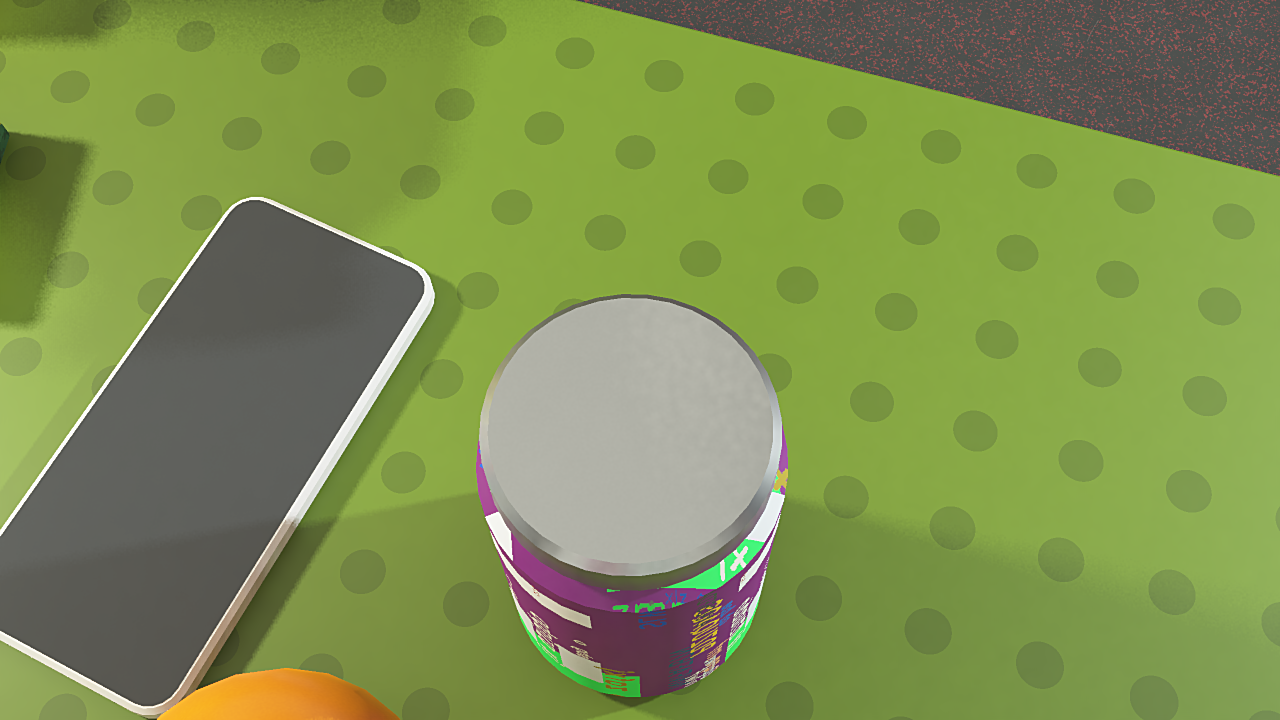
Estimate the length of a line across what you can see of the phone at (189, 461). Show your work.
True size ≈ 14.9 cm
Edge pixels: (60, 671), (334, 228)
Size in pixels = √((334 − 60)² + (671 − 228)²) = 521 px
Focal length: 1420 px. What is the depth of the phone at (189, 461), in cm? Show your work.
Distance = focal length × true size / size in pixels = 1420 × 14.9 / 521 = 40.6 cm
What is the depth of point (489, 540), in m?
0.405
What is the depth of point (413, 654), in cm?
39.1
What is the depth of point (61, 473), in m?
0.406
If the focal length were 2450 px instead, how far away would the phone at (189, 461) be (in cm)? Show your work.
Distance = focal length × true size / size in pixels = 2450 × 14.9 / 521 = 70.1 cm
